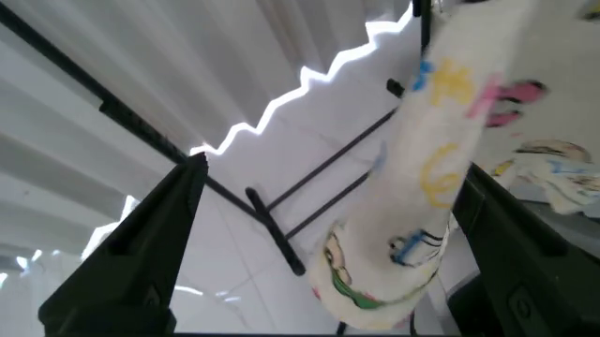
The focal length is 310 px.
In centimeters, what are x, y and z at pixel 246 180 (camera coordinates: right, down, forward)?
(-20.3, 3.5, 122.4)

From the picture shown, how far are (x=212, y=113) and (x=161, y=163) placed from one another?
0.324 m

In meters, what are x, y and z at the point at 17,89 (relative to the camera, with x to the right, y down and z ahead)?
(-0.794, -0.235, 0.862)

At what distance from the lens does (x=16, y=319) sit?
1.222 metres

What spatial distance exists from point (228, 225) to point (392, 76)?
0.882 m

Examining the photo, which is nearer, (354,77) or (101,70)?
(101,70)

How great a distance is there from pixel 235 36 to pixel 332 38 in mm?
412

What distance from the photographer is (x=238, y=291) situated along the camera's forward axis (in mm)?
1022

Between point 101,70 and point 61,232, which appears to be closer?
point 101,70

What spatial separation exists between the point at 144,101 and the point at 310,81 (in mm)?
664

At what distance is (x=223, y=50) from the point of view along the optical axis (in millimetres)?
1090

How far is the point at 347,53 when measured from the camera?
1330 millimetres

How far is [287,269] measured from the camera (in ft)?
3.292

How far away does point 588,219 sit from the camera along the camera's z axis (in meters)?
0.632

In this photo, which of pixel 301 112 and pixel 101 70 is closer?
pixel 101 70

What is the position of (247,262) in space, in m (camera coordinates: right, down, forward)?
(-0.169, 0.315, 1.057)

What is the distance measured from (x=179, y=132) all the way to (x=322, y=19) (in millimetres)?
725

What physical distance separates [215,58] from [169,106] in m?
0.253

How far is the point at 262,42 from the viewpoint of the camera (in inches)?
45.05

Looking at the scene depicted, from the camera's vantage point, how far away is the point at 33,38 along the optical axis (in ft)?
1.221

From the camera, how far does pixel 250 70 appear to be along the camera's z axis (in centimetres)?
122.1
